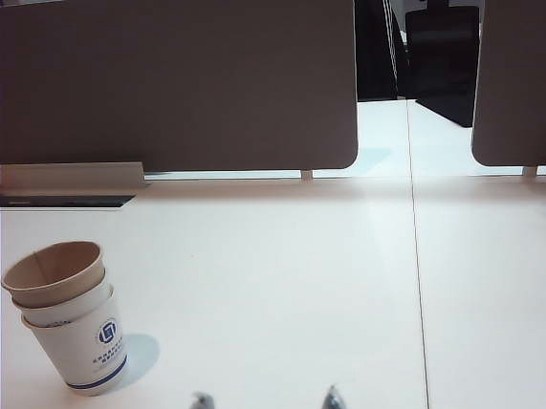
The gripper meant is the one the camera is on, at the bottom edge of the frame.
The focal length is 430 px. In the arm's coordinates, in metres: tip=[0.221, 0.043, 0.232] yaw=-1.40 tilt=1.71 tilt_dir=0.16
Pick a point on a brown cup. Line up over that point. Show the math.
Brown cup: at (26, 279)
Going straight down, the gripper lands: below the image
Gap right in the image ~ -0.247 m
Gap up in the image ~ 0.246 m
Image right, in the arm's axes = (cos(yaw), sin(yaw)) = (cos(-1.40), sin(-1.40)) = (0.170, -0.985)
Image up, in the arm's axes = (-sin(yaw), cos(yaw)) = (0.985, 0.170)
Move = gap right * image right + gap up * image up = -0.247 * (0.170, -0.985) + 0.246 * (0.985, 0.170) = (0.200, 0.285) m
Goal = tip + move = (0.221, 0.043) + (0.200, 0.285) = (0.421, 0.328) m
Length of the move = sqrt(0.200**2 + 0.285**2) = 0.348 m
Lined up before the move (within 0.02 m)? 0.348 >= 0.02, so no
